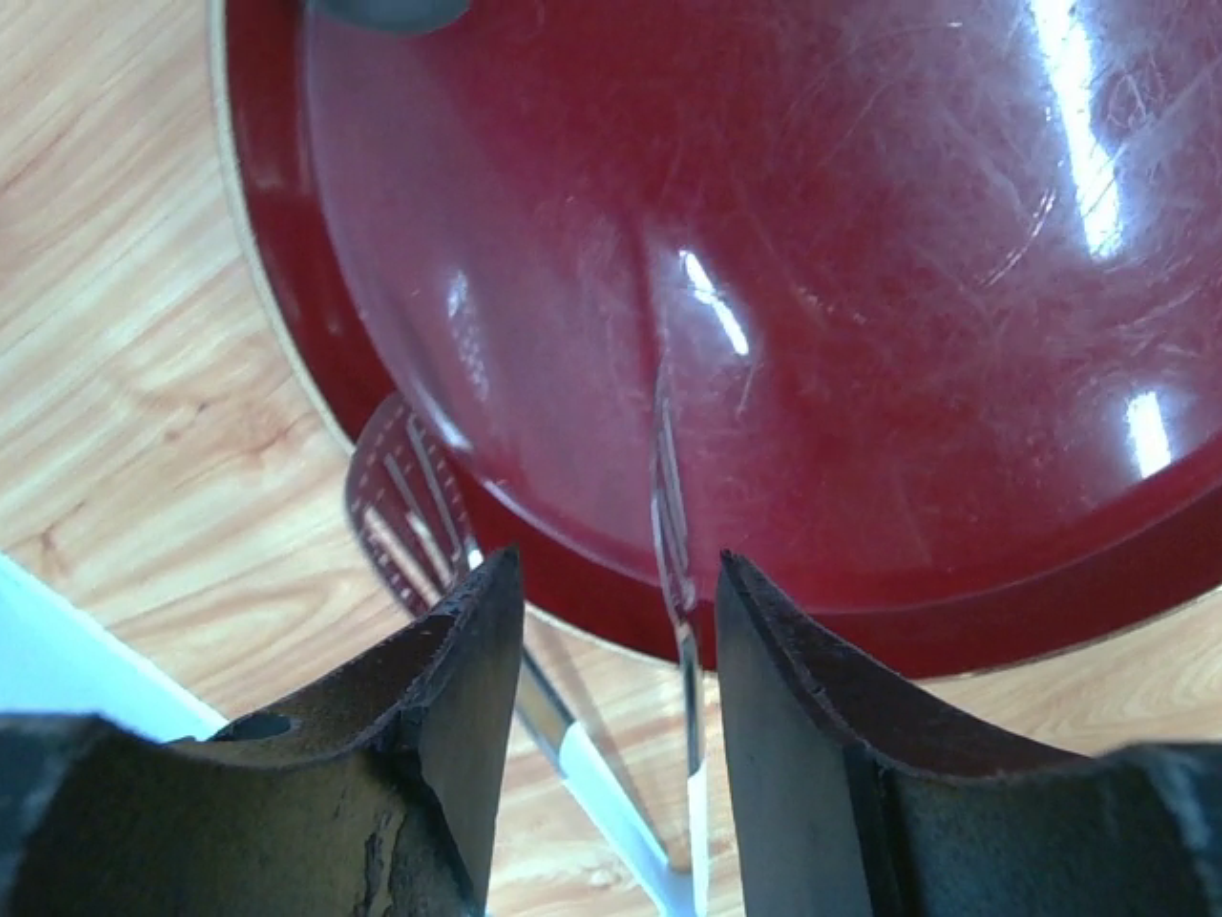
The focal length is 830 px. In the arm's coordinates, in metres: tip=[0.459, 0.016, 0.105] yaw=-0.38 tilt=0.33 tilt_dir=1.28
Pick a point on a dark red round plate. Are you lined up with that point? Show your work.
Dark red round plate: at (995, 243)
Going straight down, the gripper lands at: (629, 357)
Offset right in the image ~ 0.090 m
Offset up in the image ~ 0.035 m
Image right, in the arm's axes = (cos(yaw), sin(yaw)) = (cos(-0.38), sin(-0.38)) = (0.929, -0.371)
Image up, in the arm's axes = (-sin(yaw), cos(yaw)) = (0.371, 0.929)
Move = offset right * image right + offset up * image up = 0.090 * (0.929, -0.371) + 0.035 * (0.371, 0.929) = (0.097, -0.001) m
New position = tip + move = (0.459, 0.016) + (0.097, -0.001) = (0.556, 0.015) m
Distance to move = sqrt(0.097**2 + (-0.001)**2) = 0.097 m
Lined up (within 0.02 m)? 0.097 >= 0.02, so no
